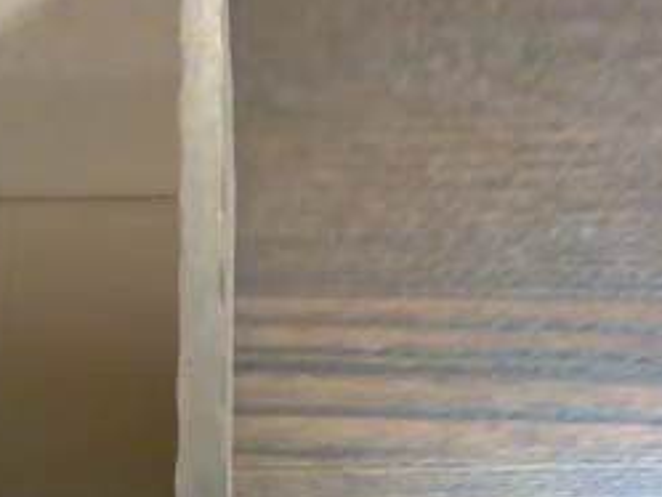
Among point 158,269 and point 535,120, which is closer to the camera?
point 158,269

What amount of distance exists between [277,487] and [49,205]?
82mm

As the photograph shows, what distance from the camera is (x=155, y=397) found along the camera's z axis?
0.184 meters

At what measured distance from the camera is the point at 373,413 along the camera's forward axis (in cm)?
19.9

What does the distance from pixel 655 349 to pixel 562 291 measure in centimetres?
2.5

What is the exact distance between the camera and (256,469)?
19.4 cm

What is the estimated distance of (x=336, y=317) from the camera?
200mm

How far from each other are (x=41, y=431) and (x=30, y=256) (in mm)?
39

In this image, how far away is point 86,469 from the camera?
0.591 feet

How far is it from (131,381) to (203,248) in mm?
99

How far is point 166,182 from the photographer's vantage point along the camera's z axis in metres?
0.181

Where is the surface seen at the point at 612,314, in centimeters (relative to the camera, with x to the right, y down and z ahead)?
(6.3, 1.5, 20.7)

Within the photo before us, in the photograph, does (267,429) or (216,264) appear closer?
(216,264)

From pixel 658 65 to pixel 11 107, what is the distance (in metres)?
0.149

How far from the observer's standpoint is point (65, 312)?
0.184 metres

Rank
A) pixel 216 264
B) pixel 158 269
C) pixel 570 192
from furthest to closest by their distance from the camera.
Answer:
pixel 570 192 → pixel 158 269 → pixel 216 264

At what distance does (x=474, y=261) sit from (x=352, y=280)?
1.12 inches

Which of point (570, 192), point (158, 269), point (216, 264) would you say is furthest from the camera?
point (570, 192)

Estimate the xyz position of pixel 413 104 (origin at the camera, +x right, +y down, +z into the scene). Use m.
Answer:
(0.018, -0.033, 0.208)

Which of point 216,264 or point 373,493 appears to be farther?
point 373,493

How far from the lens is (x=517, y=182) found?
20.8 centimetres

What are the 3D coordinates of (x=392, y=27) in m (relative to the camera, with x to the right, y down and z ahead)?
(0.014, -0.052, 0.209)

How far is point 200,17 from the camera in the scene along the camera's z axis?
0.321ft
